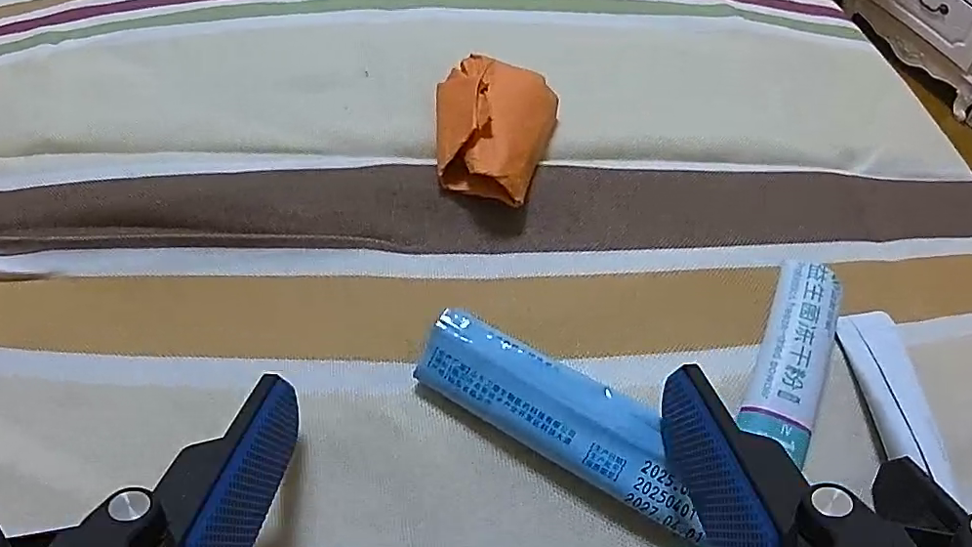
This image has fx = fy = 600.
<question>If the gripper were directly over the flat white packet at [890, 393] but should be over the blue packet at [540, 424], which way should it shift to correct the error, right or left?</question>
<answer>left</answer>
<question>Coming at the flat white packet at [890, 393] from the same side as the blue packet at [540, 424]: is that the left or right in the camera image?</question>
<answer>left</answer>
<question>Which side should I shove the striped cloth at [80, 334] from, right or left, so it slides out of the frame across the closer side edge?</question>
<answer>right</answer>
